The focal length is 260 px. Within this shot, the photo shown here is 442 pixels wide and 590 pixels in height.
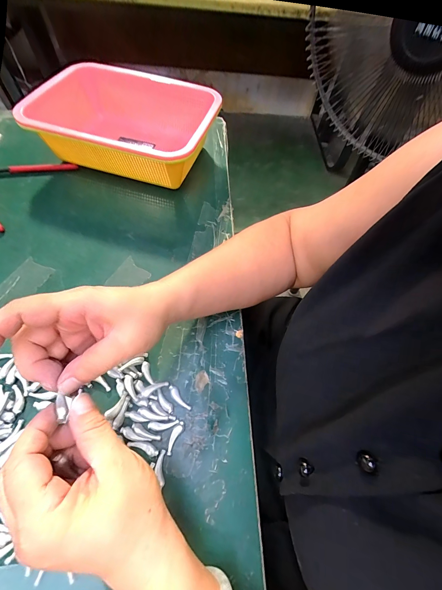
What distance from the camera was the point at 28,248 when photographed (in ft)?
1.137

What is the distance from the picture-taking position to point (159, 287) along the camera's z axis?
228mm

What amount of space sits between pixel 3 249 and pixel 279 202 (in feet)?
4.875

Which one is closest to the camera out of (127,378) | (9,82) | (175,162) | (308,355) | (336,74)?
(308,355)

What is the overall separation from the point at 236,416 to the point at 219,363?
0.056 meters

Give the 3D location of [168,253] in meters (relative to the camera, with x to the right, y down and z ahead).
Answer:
(-0.072, -0.057, 0.356)

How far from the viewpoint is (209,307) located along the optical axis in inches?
10.61

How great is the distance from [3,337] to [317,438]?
21.7 cm

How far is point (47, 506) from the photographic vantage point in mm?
136

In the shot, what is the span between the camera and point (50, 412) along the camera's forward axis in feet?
0.568

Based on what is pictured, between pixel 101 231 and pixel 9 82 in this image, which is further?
pixel 9 82

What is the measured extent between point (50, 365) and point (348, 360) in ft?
0.693

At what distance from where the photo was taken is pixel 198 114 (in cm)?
44.3

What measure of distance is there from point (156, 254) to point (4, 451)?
25.4 cm

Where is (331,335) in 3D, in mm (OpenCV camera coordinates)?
(86, 31, 202)

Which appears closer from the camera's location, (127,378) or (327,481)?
(327,481)

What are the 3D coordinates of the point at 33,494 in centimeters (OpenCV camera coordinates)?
(-9.9, 10.5, 13.7)

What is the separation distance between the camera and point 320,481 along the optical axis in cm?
16.9

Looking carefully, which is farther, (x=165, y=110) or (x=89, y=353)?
(x=165, y=110)

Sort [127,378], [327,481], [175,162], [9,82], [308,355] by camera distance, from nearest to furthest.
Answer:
1. [327,481]
2. [308,355]
3. [127,378]
4. [175,162]
5. [9,82]

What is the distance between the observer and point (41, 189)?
1.306ft

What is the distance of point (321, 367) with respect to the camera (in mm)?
198

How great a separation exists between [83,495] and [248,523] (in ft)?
0.493
